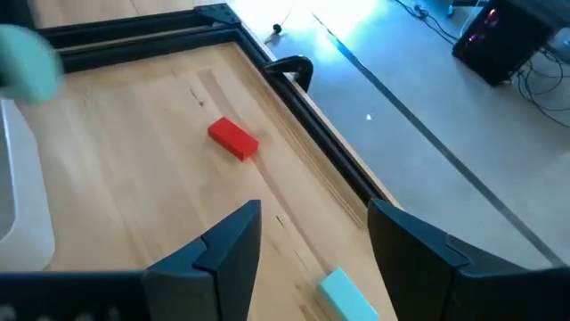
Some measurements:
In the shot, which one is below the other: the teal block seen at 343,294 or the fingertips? the teal block seen at 343,294
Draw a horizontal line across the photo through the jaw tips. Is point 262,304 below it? yes
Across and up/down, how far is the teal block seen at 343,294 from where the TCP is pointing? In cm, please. 4.2 cm to the right and 17.5 cm down
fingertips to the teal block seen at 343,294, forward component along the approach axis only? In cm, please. 13.1 cm
